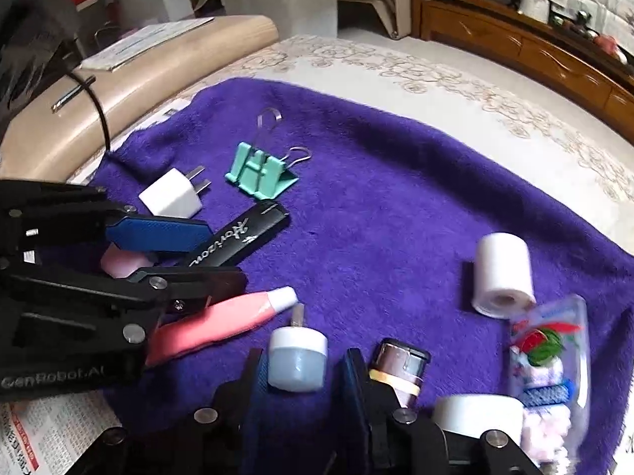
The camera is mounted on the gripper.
Should a centred tool travel towards or away from the left side of the frame to grab the white tape roll at (479, 414)?
1. away from 2. towards
Answer:
1. away from
After a pan to centre the beige cushion at (148, 83) that stops halfway, on which side of centre does the beige cushion at (148, 83) remain, right or left?
1. right 2. left
Answer:
2. left
Would light from a torch held at the brown cylinder at (399, 364) have to travel left or right across the picture to reach the pink tube at (229, 321)?
1. left 2. right
Answer:
1. left
Sweeping the pink tube at (229, 321) farther from the brown cylinder at (399, 364): fingers go on which side of the pink tube at (229, 321), right or left, in the camera view?
1. left 2. right
Answer:
2. right
